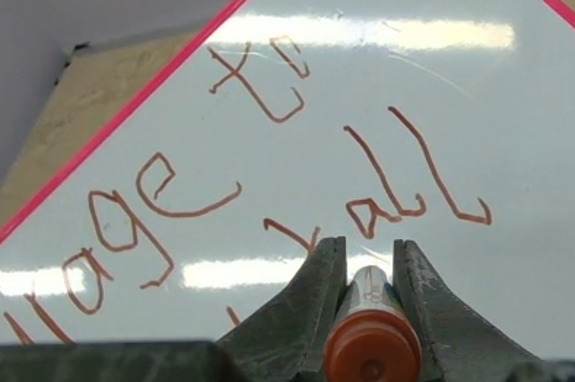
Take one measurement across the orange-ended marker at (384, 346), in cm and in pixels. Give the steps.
True span ~ 1.3 cm
Opposite edges: (334, 326), (419, 361)
Span in the image = sqrt((419 - 334)**2 + (361 - 326)**2) = 92 px
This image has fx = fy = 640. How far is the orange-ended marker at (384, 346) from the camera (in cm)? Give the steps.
Distance from the camera = focal length * true span / span in the image = 640 * 1.3 / 92 = 9.0 cm
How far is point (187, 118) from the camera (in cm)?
31.6
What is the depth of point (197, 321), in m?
0.300
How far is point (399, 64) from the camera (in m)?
0.305
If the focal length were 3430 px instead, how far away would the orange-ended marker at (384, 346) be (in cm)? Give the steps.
Distance from the camera = focal length * true span / span in the image = 3430 * 1.3 / 92 = 48.5 cm
